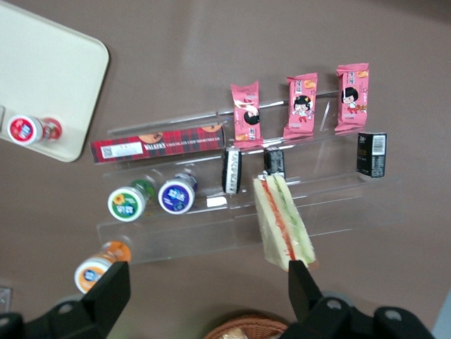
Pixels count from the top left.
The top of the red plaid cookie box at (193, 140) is 113 mm above the work surface.
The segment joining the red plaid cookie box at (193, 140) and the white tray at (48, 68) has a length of 366 mm.
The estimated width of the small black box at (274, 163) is 32 mm.
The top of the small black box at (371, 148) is 147 mm above the work surface.
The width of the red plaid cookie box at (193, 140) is 41 mm.
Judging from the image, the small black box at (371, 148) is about 72 mm long.
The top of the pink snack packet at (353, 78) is 69 mm above the work surface.
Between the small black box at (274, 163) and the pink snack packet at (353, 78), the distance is 227 mm.
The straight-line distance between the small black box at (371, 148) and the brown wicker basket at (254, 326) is 455 mm.
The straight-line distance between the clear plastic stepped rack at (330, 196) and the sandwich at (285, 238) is 274 mm.
